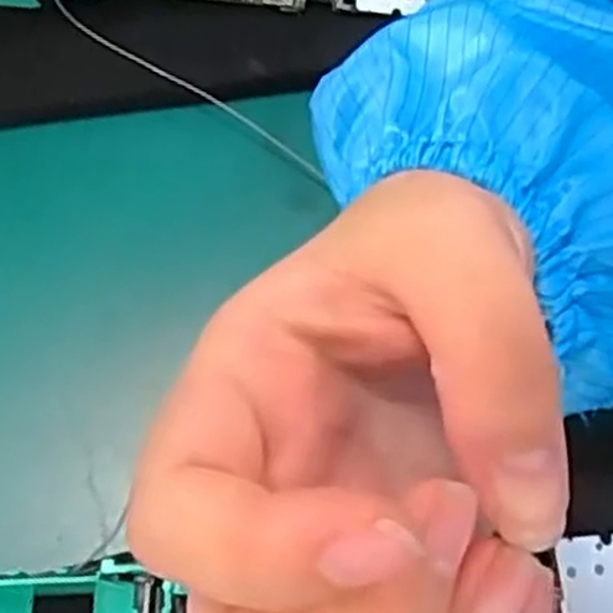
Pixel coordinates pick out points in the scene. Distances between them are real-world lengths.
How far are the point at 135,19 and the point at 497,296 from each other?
0.806 ft

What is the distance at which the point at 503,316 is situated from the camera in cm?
13.8

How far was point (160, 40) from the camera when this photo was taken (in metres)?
0.337

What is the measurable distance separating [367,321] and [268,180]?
20.0cm

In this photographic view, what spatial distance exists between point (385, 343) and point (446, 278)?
2.0cm

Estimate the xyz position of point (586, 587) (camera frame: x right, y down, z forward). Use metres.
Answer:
(0.079, 0.078, 0.261)

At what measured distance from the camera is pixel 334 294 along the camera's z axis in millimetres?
161

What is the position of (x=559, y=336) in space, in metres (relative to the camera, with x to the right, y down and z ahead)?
(0.059, 0.007, 0.210)

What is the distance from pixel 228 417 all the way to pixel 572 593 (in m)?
0.161

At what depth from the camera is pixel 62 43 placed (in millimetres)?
340

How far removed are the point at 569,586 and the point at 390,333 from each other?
0.138 m

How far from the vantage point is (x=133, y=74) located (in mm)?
336

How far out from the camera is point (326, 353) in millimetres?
161

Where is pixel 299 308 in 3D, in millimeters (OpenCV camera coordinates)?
(-1, 0, 159)

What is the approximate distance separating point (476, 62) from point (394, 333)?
89 millimetres

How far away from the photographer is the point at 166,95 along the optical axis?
33.4 centimetres

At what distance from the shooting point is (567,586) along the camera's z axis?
261 mm

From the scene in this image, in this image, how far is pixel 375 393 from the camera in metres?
0.174
